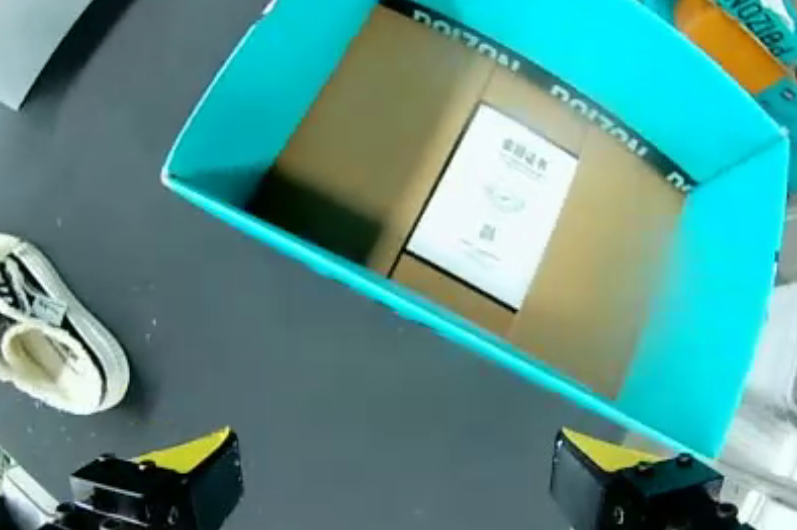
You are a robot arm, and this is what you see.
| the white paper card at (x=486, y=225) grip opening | 11.4 cm. |
